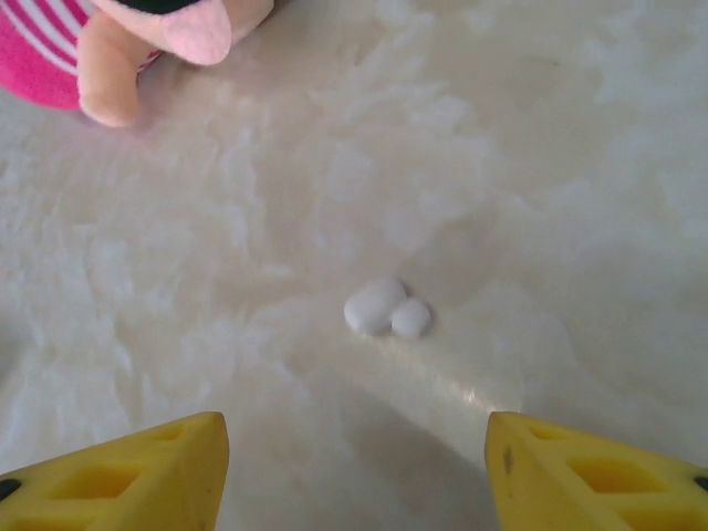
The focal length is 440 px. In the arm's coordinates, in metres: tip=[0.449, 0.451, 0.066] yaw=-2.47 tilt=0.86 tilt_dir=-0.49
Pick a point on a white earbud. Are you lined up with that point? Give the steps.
White earbud: at (387, 309)
Going straight down, the gripper lands at: (422, 426)
Offset right in the image ≈ -0.009 m
Offset up in the image ≈ 0.038 m
Image right, in the arm's axes = (cos(yaw), sin(yaw)) = (cos(-2.47), sin(-2.47)) = (-0.783, -0.622)
Image up, in the arm's axes = (-sin(yaw), cos(yaw)) = (0.622, -0.783)
Move = offset right × image right + offset up × image up = -0.009 × (-0.783, -0.622) + 0.038 × (0.622, -0.783) = (0.031, -0.024) m
New position = tip + move = (0.449, 0.451) + (0.031, -0.024) = (0.480, 0.427) m
Length of the move = √(0.031² + (-0.024)²) = 0.039 m
Lined up (within 0.02 m)? 0.039 ≥ 0.02, so no
